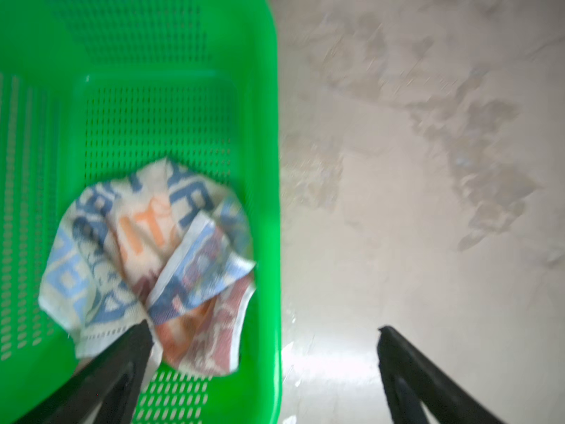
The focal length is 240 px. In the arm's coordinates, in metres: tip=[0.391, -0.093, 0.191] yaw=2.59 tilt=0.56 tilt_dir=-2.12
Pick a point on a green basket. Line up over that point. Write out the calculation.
Green basket: pixel (266, 146)
Spot straight below the gripper: (261, 287)
Gap right in the picture ≈ 0.005 m
Gap up in the picture ≈ 0.101 m
Picture right, in the arm's axes = (cos(yaw), sin(yaw)) = (cos(2.59), sin(2.59)) = (-0.852, 0.524)
Picture up, in the arm's axes = (-sin(yaw), cos(yaw)) = (-0.524, -0.852)
Move = gap right · picture right + gap up · picture up = 0.005 · (-0.852, 0.524) + 0.101 · (-0.524, -0.852) = (-0.057, -0.083) m
Goal = tip + move = (0.391, -0.093) + (-0.057, -0.083) = (0.334, -0.176) m
Length of the move = √((-0.057)² + (-0.083)²) = 0.101 m
Lined up before moving (within 0.02 m)? 0.101 ≥ 0.02, so no
